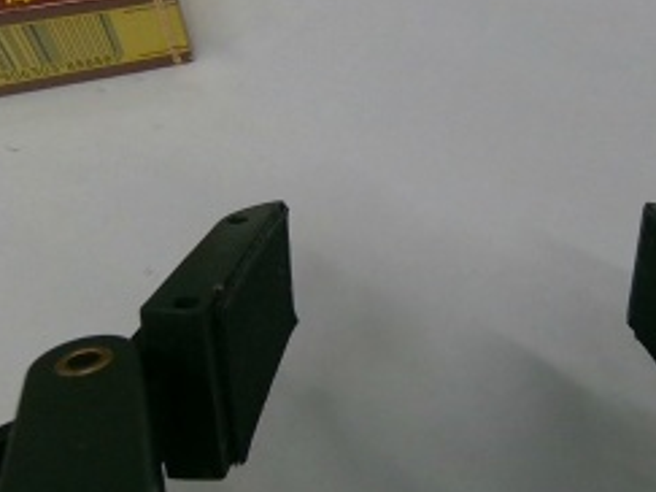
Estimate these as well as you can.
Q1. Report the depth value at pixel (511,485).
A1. Approx. 13.6 cm

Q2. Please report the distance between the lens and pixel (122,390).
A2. Approx. 6.7 cm

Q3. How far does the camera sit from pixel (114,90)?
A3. Approx. 20.7 cm

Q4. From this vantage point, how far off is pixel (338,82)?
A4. Approx. 20.4 cm

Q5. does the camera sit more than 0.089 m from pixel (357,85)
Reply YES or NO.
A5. YES

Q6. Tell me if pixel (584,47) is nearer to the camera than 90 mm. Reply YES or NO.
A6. NO

